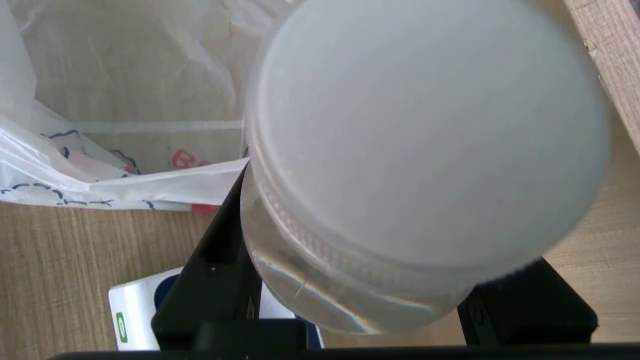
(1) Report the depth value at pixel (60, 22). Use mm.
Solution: 240 millimetres
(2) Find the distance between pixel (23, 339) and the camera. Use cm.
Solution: 18.4 centimetres
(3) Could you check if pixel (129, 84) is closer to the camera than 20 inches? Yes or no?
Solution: Yes
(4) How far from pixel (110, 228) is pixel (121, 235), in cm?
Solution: 0.8 centimetres
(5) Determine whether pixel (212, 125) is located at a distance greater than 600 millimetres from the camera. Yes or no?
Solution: No
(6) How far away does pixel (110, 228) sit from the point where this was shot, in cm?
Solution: 22.3 centimetres
